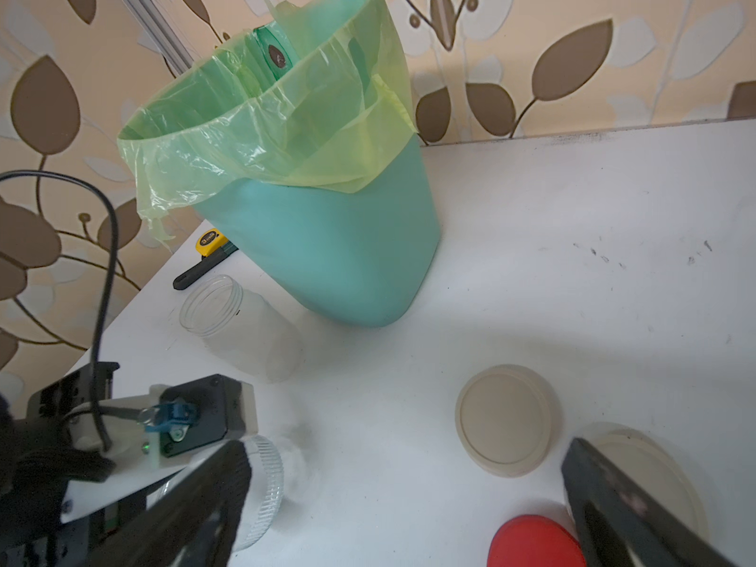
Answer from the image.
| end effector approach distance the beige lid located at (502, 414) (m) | 0.14 |
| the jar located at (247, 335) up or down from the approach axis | down |
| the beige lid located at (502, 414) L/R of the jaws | right |
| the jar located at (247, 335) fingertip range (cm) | 29 |
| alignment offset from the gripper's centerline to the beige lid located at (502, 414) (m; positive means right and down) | (0.09, 0.14) |
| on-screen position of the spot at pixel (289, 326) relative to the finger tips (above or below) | above |
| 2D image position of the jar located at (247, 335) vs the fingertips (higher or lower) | higher |
